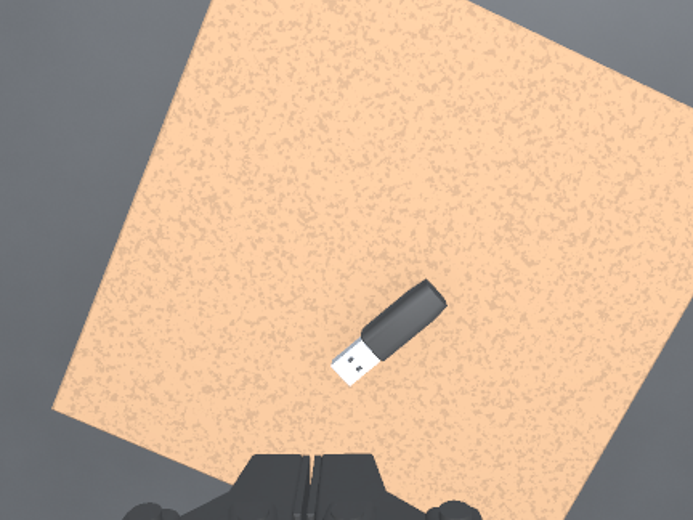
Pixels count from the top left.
Q1. How far forward must the end effector still travel before its fingertips draw level with the box seen at x=377, y=190?
A. 19.2 inches
B. 3.5 inches
C. 10.9 inches
D. 6.2 inches
A1. B.

Q2. how should the end effector move to reach the plug seen at x=390, y=331, relative to itself
A2. 0.6 inches to the right, 0.0 inches up, 3.1 inches forward

Q3. Quick one: lateral offset from the jaws to the box seen at x=377, y=190?
A3. 0.5 inches to the right

Q4. Estimate the sideways and vertical offset of point x=679, y=310 from the gripper's line of sight.
A. 3.9 inches to the left, 0.2 inches up
B. 3.9 inches to the right, 0.2 inches up
A4. B.

